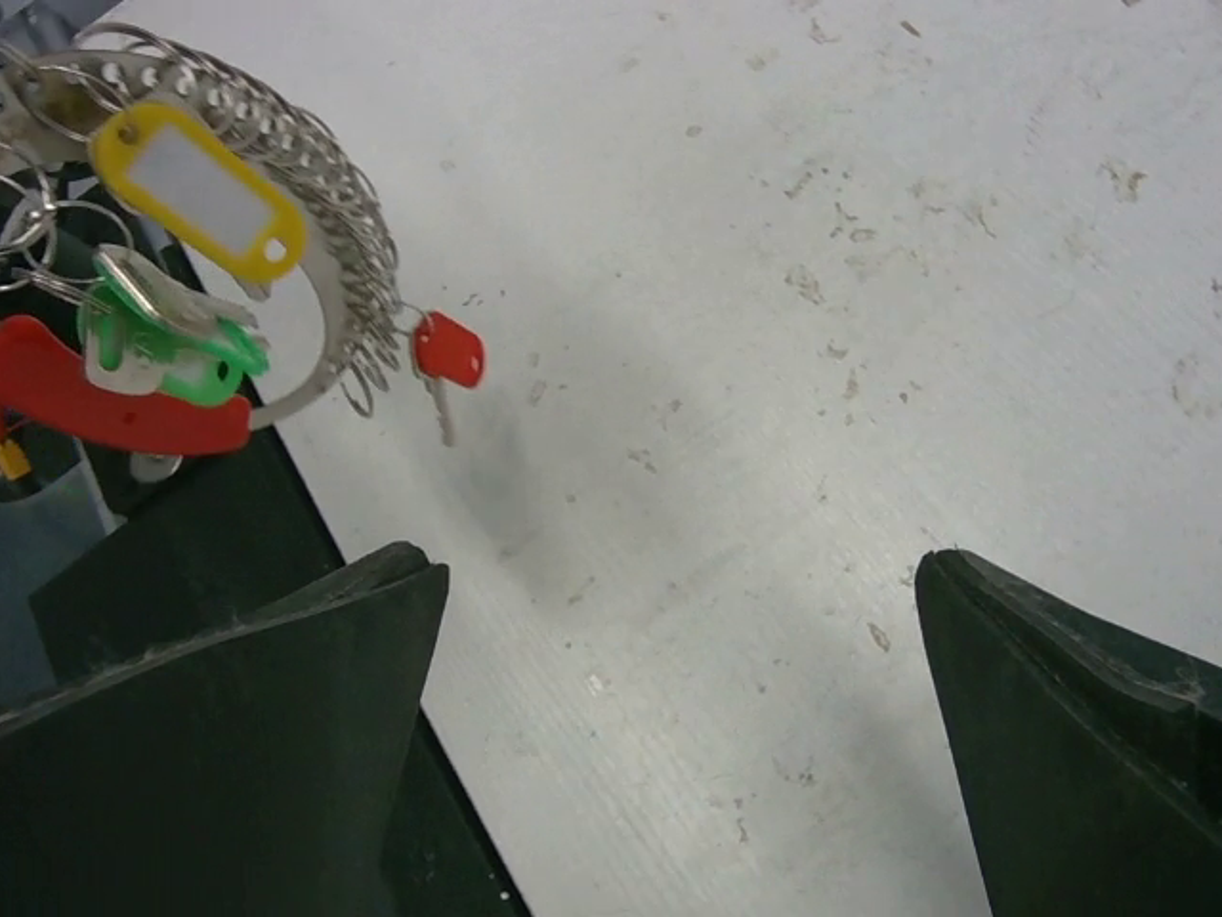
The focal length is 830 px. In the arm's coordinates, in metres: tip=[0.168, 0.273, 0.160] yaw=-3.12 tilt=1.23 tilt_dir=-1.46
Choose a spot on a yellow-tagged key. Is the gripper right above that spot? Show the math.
Yellow-tagged key: pixel (161, 161)
Where the gripper would land: (791, 658)
Error right in the image ~ -0.107 m
Error up in the image ~ 0.086 m
Image right, in the arm's axes = (cos(yaw), sin(yaw)) = (cos(-3.12), sin(-3.12)) = (-1.000, -0.022)
Image up, in the arm's axes = (-sin(yaw), cos(yaw)) = (0.022, -1.000)
Move = error right * image right + error up * image up = -0.107 * (-1.000, -0.022) + 0.086 * (0.022, -1.000) = (0.109, -0.084) m
New position = tip + move = (0.168, 0.273) + (0.109, -0.084) = (0.277, 0.189) m
Length of the move = sqrt(0.109**2 + (-0.084)**2) = 0.138 m
Lined up (within 0.02 m)? 0.138 >= 0.02, so no
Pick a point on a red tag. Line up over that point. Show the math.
Red tag: pixel (21, 363)
Where the gripper would land: (791, 658)
Error right in the image ~ -0.140 m
Error up in the image ~ 0.045 m
Image right, in the arm's axes = (cos(yaw), sin(yaw)) = (cos(-3.12), sin(-3.12)) = (-1.000, -0.022)
Image up, in the arm's axes = (-sin(yaw), cos(yaw)) = (0.022, -1.000)
Move = error right * image right + error up * image up = -0.140 * (-1.000, -0.022) + 0.045 * (0.022, -1.000) = (0.141, -0.042) m
New position = tip + move = (0.168, 0.273) + (0.141, -0.042) = (0.309, 0.231) m
Length of the move = sqrt(0.141**2 + (-0.042)**2) = 0.147 m
Lined up before the move (within 0.02 m)? 0.147 >= 0.02, so no
